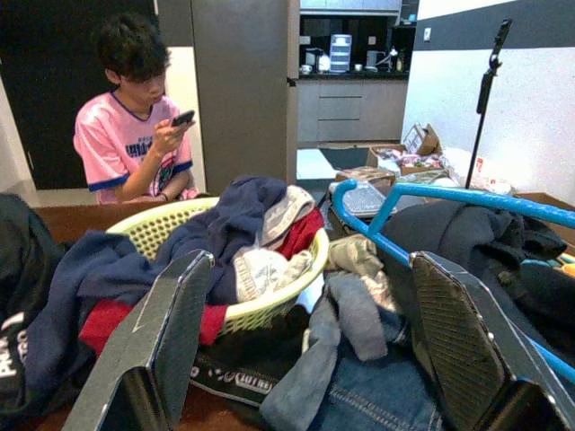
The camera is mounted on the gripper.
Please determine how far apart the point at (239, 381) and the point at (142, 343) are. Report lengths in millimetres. About 306 millimetres.
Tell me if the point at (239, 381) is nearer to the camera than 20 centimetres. No.
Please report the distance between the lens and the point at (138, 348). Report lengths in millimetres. About 70 millimetres.
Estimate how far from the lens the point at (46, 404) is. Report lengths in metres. About 0.336 metres.
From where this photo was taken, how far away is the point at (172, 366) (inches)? About 3.0 inches.
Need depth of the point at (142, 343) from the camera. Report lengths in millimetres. About 71 millimetres.
